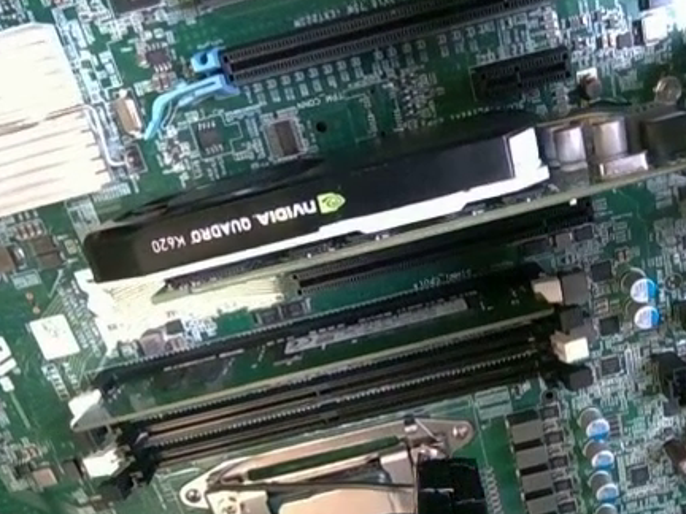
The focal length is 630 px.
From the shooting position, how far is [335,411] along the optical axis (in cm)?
20.2

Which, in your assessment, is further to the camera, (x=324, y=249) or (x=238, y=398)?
(x=238, y=398)

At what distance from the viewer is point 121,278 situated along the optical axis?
12.3 centimetres

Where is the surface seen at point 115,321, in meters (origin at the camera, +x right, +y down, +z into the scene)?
(-0.071, 0.020, 0.201)

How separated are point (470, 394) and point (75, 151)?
0.140 metres

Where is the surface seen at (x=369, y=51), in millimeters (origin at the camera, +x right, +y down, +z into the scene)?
(8, -57, 176)

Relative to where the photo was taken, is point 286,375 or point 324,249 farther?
point 286,375

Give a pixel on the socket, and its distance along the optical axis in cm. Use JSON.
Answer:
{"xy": [321, 498], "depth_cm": 20.9}

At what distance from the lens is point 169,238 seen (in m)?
0.119

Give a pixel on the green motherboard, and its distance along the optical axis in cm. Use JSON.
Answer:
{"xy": [637, 224], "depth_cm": 18.6}

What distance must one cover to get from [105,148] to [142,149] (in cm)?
1.0

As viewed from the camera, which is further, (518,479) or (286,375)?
(518,479)

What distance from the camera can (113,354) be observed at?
0.204 m

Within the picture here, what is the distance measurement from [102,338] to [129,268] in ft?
0.301

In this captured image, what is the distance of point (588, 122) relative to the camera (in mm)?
127

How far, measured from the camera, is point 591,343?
0.196 meters

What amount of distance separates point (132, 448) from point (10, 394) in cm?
4.5

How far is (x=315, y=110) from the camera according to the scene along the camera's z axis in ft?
0.594

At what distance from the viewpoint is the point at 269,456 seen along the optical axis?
212 mm
